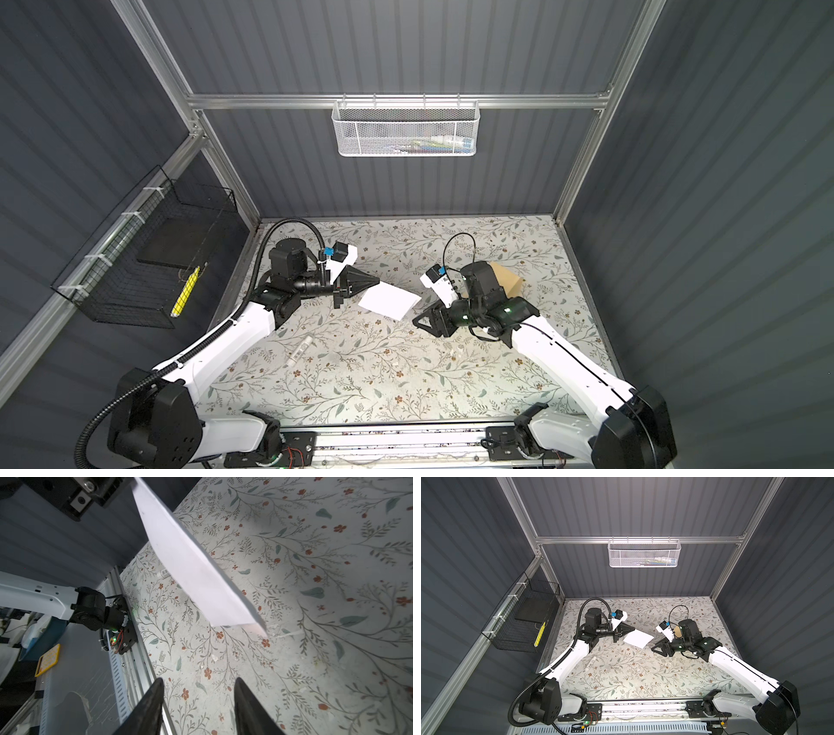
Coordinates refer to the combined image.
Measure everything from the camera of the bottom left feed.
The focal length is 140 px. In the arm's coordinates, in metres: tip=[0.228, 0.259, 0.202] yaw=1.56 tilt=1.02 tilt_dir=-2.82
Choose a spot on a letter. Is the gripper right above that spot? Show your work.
Letter: pixel (194, 566)
Spot straight below the gripper: (251, 682)
Offset right in the picture ≈ 0.014 m, after correcting for the viewing angle (in raw pixels, the point is left of the landing spot)
Offset up in the picture ≈ 0.065 m
Picture right, in the arm's axes = (cos(yaw), sin(yaw)) = (cos(1.56), sin(1.56)) = (0.011, 1.000)
Picture up, in the arm's axes = (-sin(yaw), cos(yaw)) = (-1.000, 0.011)
Move = offset right × picture right + offset up × picture up = 0.014 × (0.011, 1.000) + 0.065 × (-1.000, 0.011) = (-0.065, 0.015) m
Goal = tip + move = (0.228, 0.259) + (-0.065, 0.015) = (0.163, 0.274) m
Length of the move = √((-0.065)² + 0.015²) = 0.067 m
Lined up (within 0.02 m)? 0.067 ≥ 0.02, so no
